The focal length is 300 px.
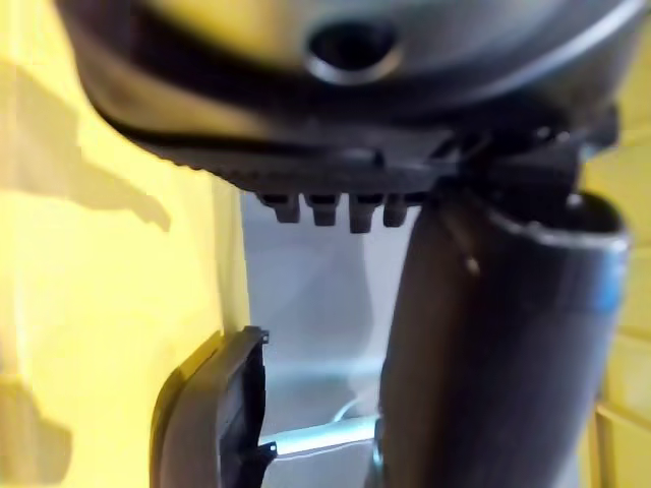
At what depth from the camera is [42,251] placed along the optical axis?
121 mm

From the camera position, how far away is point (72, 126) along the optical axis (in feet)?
0.46

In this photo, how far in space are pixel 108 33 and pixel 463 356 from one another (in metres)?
0.07

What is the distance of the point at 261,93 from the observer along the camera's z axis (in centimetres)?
4.4

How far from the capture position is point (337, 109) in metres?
0.04

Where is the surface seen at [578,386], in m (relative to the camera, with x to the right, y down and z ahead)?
(0.036, 0.019, 0.046)

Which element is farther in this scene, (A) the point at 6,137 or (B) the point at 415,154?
(A) the point at 6,137

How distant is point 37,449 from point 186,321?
5.61 inches

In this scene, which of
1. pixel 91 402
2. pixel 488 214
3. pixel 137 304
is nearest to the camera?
pixel 488 214

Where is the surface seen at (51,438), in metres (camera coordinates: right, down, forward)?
(-0.114, 0.071, 0.118)

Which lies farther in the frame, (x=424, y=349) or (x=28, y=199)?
(x=28, y=199)

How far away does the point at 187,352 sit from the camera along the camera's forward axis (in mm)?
249

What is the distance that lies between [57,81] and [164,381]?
17.9 cm

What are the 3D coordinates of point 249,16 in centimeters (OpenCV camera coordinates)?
(-1.1, -3.1, 3.9)

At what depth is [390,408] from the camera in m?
0.07

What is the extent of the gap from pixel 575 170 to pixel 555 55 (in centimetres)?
2.0

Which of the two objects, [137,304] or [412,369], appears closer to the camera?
[412,369]

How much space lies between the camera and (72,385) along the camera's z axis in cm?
13.2

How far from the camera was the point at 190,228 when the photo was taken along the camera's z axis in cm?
27.6

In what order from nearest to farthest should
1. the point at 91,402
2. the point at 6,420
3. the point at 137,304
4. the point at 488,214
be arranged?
the point at 488,214, the point at 6,420, the point at 91,402, the point at 137,304

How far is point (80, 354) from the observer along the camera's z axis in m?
0.14

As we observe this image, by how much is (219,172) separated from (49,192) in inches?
4.44

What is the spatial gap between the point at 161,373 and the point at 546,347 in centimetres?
22.7
